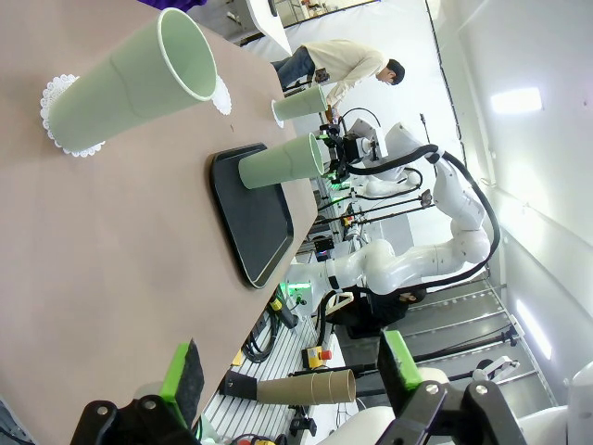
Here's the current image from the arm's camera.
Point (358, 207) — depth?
3.02 m.
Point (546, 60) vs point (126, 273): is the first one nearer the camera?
No.
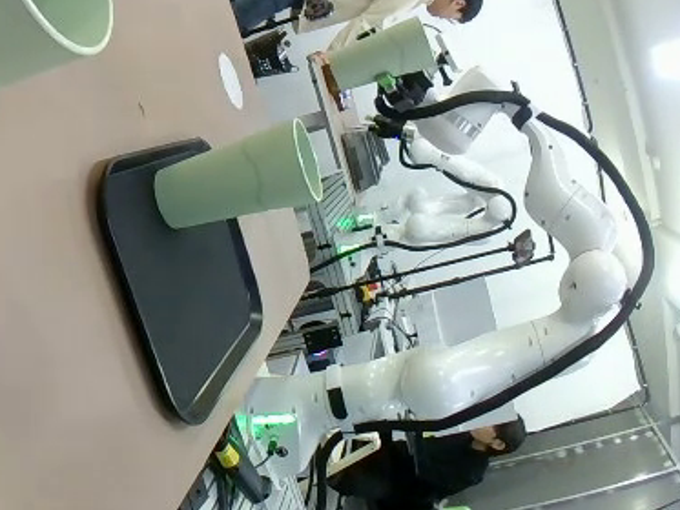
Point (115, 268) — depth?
0.54 m.
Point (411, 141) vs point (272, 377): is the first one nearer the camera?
No.
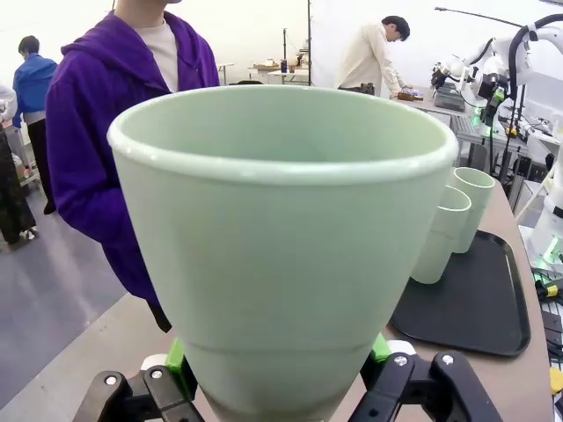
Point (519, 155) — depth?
1.90 m.
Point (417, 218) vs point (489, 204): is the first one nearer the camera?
Yes.
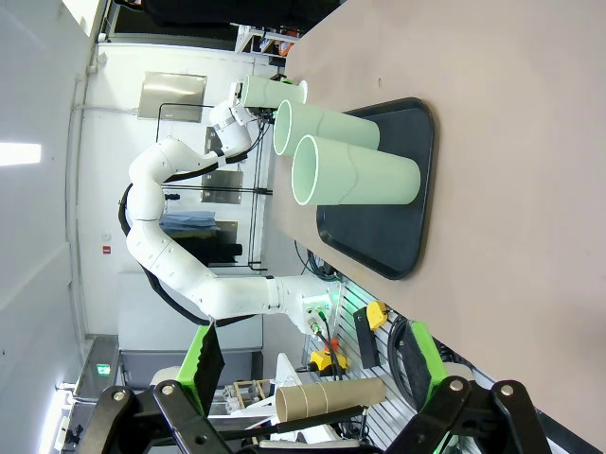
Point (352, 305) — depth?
0.90 m.
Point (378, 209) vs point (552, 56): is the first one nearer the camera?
No.
